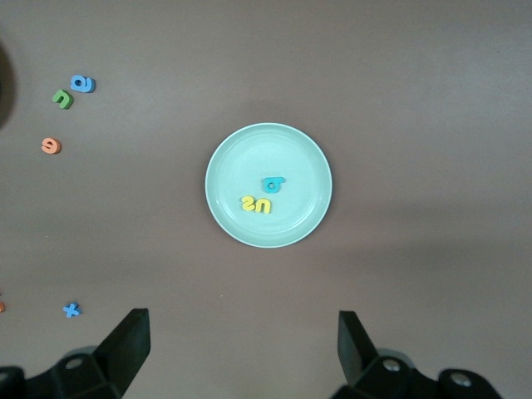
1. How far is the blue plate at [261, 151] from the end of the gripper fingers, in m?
0.376 meters
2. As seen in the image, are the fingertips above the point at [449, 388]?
yes
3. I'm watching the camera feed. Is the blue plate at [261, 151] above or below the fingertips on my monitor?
above
